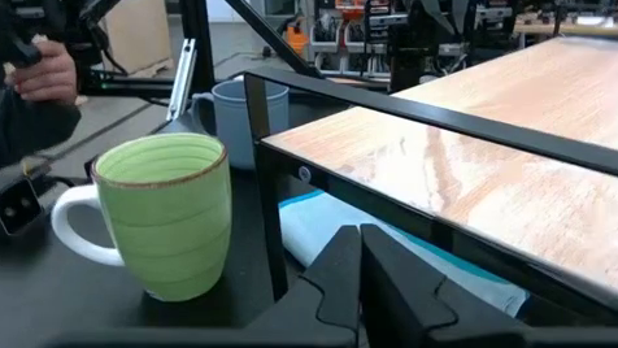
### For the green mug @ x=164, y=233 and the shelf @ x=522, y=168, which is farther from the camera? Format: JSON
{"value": "green mug"}

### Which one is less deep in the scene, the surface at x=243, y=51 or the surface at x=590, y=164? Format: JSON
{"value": "surface at x=590, y=164"}

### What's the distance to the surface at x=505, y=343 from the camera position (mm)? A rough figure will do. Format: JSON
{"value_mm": 36}

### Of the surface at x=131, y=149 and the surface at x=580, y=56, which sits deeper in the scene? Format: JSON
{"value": "surface at x=580, y=56"}

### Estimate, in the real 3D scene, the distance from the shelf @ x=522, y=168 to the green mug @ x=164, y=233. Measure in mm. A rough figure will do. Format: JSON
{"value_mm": 212}

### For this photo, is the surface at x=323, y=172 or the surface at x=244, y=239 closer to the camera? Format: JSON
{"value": "surface at x=323, y=172"}

